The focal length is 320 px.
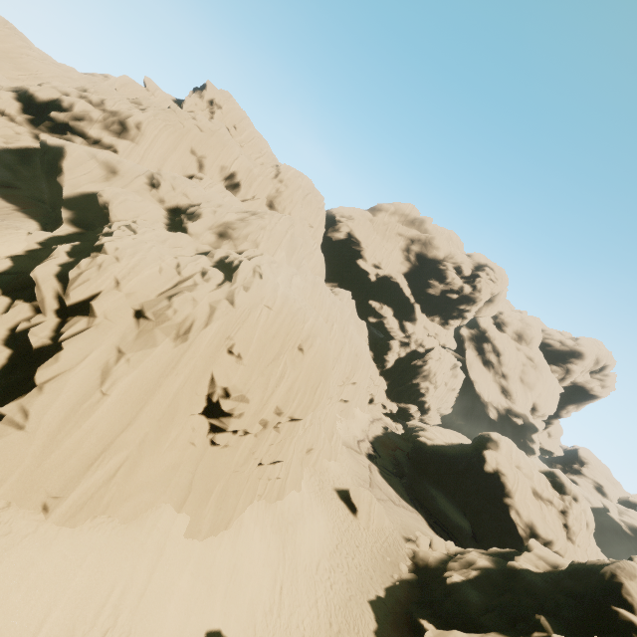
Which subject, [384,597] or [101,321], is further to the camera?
[384,597]

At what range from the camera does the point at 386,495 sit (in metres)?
31.8

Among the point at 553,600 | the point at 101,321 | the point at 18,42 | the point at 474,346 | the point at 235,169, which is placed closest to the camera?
the point at 101,321

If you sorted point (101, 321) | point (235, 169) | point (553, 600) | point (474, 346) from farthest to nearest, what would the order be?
point (474, 346) → point (235, 169) → point (553, 600) → point (101, 321)

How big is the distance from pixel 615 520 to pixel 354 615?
64.5 meters

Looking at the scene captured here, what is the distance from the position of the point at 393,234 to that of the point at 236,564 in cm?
6623

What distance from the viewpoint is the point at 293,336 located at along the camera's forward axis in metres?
17.2

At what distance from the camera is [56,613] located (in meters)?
8.26

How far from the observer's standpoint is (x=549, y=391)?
7619 centimetres

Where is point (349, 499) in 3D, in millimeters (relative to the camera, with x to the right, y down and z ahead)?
(2573, 14827, 26141)

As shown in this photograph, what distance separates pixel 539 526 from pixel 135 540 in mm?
36042

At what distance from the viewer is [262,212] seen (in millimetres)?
26125

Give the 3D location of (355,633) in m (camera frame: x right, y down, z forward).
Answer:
(1.84, 15.54, 15.71)

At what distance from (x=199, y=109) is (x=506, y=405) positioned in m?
78.8

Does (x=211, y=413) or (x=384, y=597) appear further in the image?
(x=384, y=597)

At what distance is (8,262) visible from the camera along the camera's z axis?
15.9 metres

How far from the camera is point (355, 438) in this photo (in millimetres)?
40688

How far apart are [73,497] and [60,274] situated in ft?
33.1

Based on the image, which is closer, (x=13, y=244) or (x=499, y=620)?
(x=499, y=620)

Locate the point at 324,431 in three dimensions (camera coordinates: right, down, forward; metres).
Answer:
(0.61, 10.69, 30.14)

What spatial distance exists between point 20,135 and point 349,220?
160 ft

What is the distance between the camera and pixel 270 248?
74.0 feet

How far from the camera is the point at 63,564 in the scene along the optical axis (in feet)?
28.8
